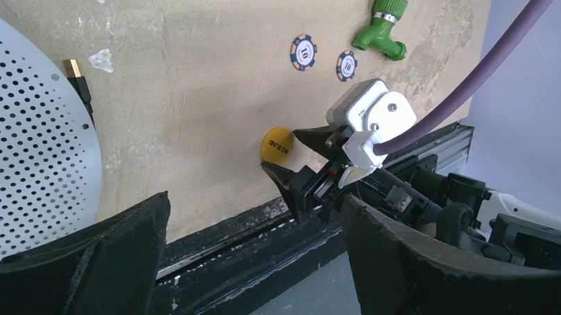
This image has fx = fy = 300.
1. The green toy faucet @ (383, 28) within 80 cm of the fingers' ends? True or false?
true
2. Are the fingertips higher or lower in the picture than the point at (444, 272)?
higher
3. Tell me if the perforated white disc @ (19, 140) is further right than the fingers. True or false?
false
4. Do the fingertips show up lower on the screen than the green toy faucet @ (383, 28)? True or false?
true
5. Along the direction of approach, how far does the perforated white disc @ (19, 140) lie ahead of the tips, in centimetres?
2.6 cm
